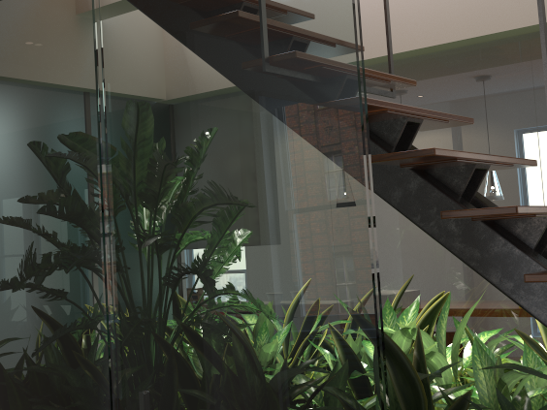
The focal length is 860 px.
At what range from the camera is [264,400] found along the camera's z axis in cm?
228

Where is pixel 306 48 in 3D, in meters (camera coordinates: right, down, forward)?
(0.08, -0.40, 2.20)

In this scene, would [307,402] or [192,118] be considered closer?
[307,402]

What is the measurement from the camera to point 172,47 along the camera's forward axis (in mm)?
2468

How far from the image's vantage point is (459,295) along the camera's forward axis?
15.1 feet

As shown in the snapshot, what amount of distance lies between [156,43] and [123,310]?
0.81 meters

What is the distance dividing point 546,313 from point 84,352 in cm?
136

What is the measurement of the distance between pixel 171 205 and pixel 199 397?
0.55m

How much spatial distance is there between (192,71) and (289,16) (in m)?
0.35

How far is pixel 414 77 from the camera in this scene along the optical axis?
475 centimetres

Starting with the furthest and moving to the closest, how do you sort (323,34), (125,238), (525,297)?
(125,238)
(525,297)
(323,34)

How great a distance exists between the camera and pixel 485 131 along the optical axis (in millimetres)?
4525

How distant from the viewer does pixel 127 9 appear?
257 centimetres

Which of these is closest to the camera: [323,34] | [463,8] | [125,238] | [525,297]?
[323,34]

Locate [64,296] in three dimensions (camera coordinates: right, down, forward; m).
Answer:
(-0.67, 0.29, 2.73)

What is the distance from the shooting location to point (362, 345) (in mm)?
2111

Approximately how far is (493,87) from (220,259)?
2.59 m

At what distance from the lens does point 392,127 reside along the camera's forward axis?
2.71m

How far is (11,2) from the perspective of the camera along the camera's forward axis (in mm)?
2901

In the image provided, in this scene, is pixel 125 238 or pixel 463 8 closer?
pixel 125 238

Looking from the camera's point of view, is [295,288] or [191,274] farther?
[191,274]

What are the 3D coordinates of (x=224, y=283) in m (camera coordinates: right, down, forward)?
(-0.13, 0.21, 2.35)

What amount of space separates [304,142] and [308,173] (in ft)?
0.26
